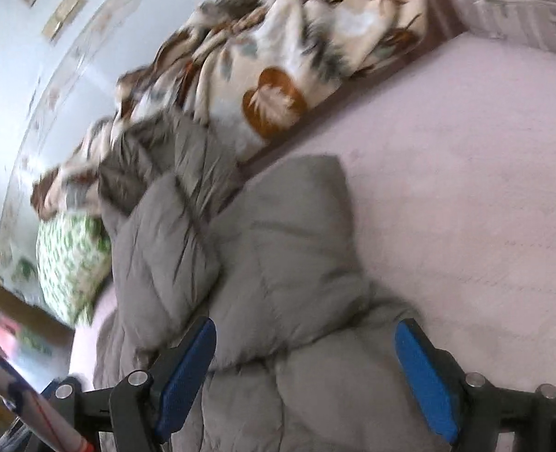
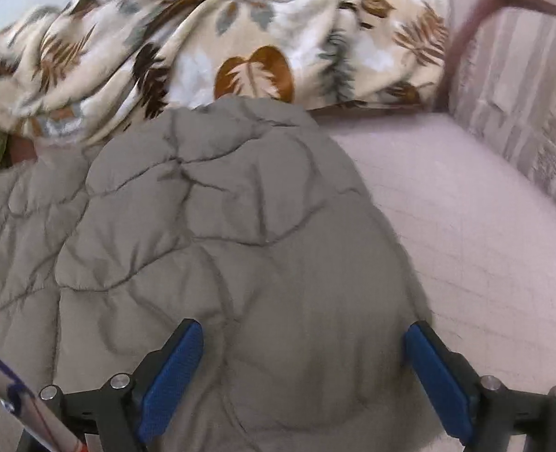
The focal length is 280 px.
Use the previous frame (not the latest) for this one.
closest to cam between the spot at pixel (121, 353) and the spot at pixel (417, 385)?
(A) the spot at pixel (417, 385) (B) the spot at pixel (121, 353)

(A)

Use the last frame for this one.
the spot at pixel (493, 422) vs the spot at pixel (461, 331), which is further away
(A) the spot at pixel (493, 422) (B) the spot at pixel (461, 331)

(B)

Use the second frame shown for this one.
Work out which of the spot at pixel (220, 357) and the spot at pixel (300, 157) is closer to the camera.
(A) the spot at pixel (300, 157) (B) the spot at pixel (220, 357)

(B)

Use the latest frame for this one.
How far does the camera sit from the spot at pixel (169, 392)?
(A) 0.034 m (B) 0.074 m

(B)

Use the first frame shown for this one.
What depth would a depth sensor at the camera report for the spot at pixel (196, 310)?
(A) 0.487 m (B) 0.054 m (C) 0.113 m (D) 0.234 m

(D)

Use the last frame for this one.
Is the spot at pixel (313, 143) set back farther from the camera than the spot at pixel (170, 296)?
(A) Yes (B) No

(A)

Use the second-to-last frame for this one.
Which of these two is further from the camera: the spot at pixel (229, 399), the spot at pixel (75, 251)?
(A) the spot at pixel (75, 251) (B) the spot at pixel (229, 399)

(A)

